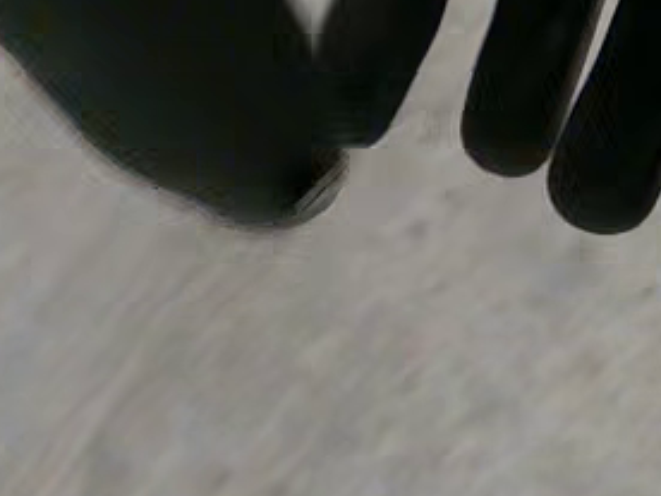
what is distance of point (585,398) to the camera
about 550 mm
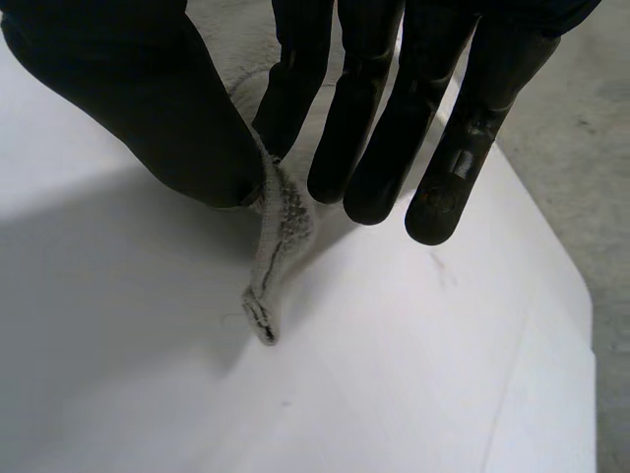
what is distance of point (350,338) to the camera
about 216 mm
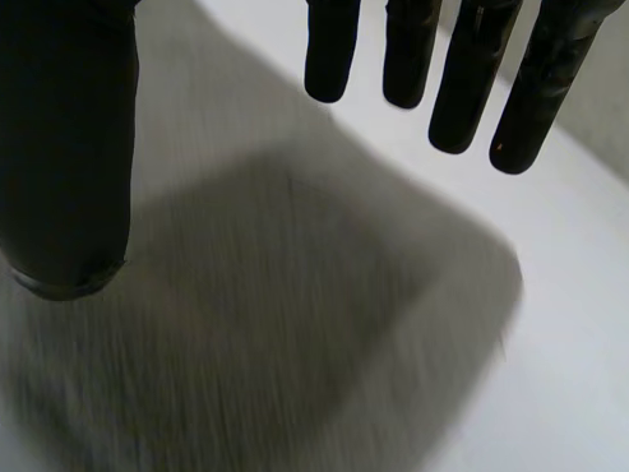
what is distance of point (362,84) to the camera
about 410 mm
